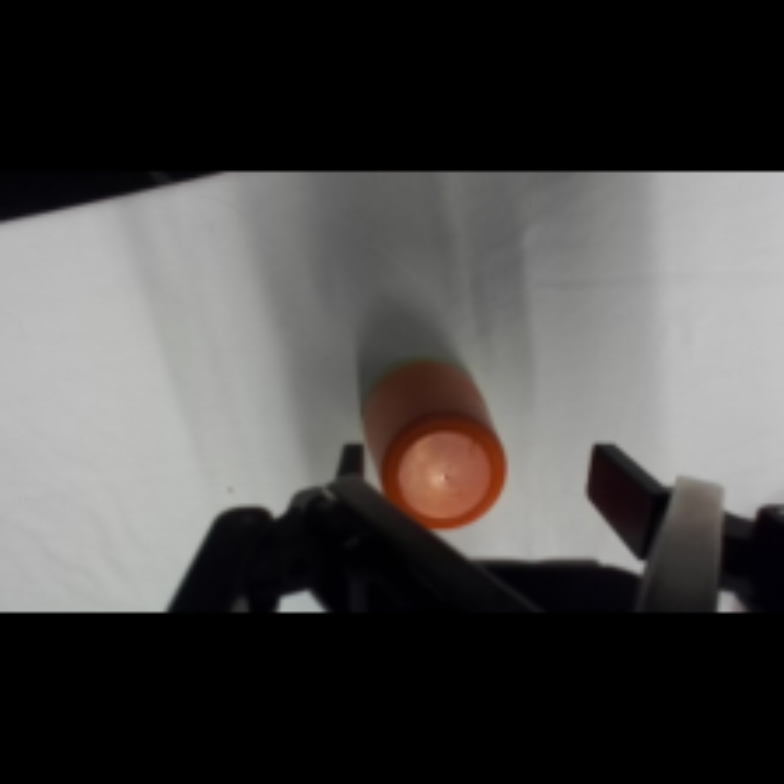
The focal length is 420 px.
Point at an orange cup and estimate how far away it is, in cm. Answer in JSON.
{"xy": [435, 449], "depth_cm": 19.0}
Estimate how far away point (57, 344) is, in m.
0.258
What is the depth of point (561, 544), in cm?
30.9
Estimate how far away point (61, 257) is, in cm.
24.6
